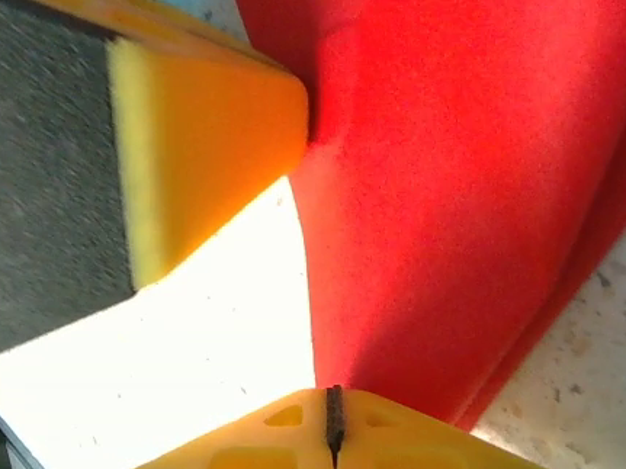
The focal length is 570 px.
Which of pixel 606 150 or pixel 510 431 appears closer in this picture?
pixel 606 150

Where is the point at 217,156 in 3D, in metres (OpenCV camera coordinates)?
(-0.014, -0.011, 0.081)

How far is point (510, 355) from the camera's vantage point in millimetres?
86

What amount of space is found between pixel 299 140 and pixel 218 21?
0.110 ft

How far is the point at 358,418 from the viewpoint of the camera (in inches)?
3.16

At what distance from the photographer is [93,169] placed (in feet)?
0.232

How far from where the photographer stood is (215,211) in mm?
85

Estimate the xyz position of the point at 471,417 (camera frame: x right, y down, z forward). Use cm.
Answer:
(2.6, 3.1, 9.5)

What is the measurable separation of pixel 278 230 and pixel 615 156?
0.067 m

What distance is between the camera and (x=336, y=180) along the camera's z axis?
10.0 centimetres

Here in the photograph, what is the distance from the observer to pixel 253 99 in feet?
0.276

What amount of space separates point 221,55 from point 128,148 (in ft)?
0.070

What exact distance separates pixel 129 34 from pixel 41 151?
18mm

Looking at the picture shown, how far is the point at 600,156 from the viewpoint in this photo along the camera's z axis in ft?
0.226

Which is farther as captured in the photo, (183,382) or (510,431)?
(183,382)

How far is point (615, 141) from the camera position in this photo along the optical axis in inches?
2.66

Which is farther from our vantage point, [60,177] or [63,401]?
[63,401]
